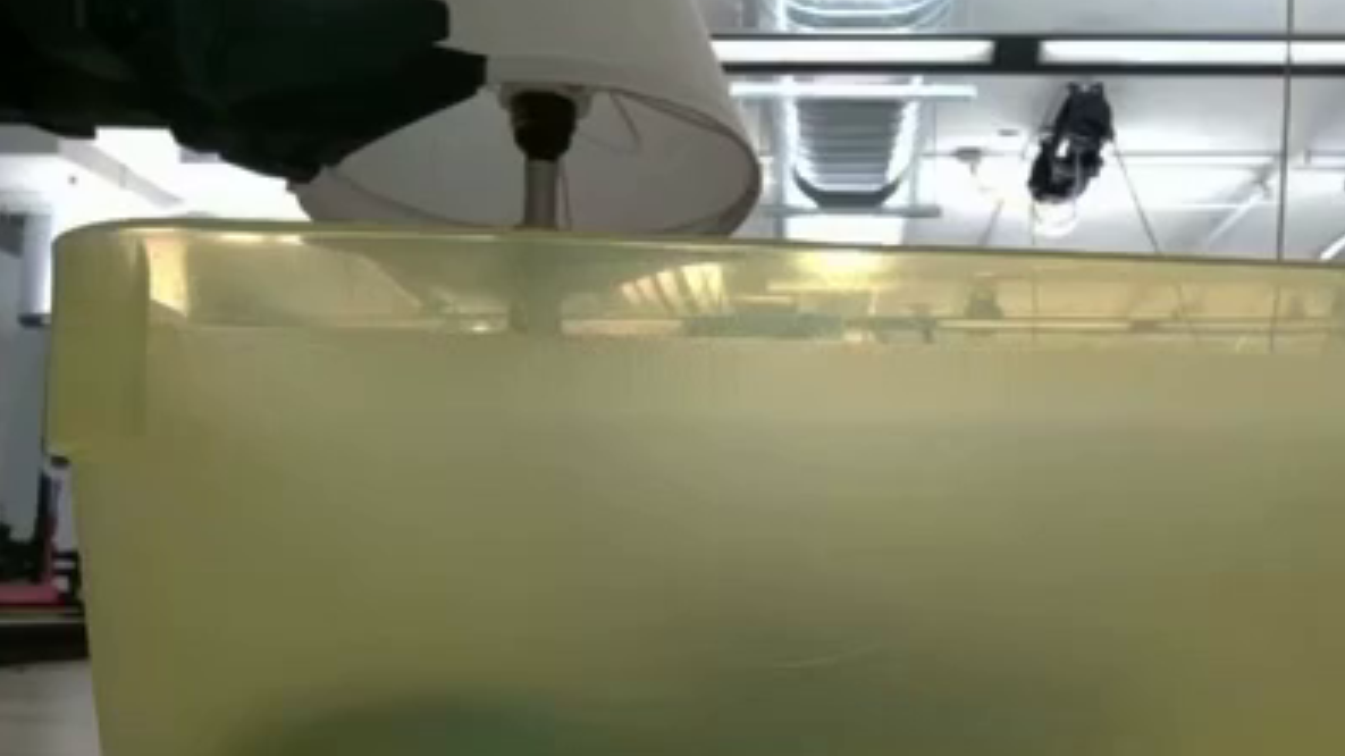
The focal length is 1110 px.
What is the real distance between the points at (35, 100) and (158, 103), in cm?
3.7
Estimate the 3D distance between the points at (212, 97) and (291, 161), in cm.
10.0
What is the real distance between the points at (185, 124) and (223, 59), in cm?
6.5
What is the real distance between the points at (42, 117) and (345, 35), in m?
0.11
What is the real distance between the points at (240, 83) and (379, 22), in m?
0.04
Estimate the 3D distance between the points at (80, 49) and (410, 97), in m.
0.13
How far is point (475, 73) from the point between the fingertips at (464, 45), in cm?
2.8
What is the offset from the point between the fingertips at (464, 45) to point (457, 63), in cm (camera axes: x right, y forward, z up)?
-1.1, 2.7, 0.4
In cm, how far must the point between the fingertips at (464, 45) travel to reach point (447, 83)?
3.2
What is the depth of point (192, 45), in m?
0.32
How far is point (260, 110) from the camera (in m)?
0.41
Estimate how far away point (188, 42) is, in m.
0.32
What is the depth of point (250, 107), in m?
0.40
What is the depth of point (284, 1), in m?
0.33
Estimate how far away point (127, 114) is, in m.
0.35
